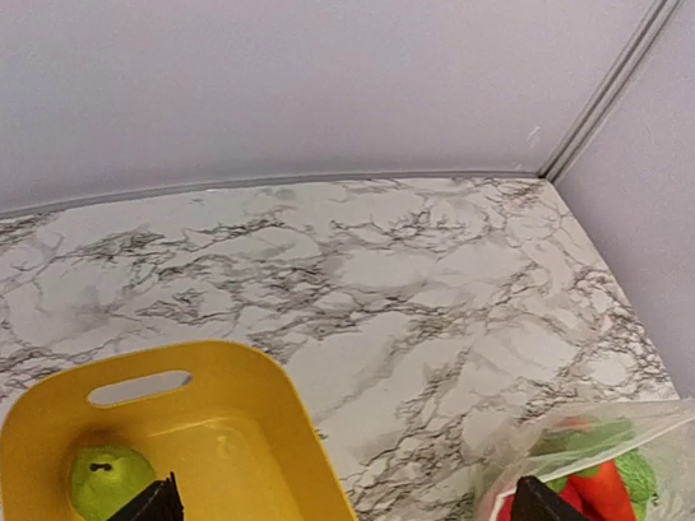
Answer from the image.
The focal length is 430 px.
range point (7, 399) to the pear at (107, 479) ... 7.0 inches
farther from viewpoint the yellow bin at (295, 403) vs point (279, 497) ... point (279, 497)
camera range to point (109, 404) ... 10.8 inches
depth order point (591, 36) vs the pear at (107, 479) - farther ... point (591, 36)
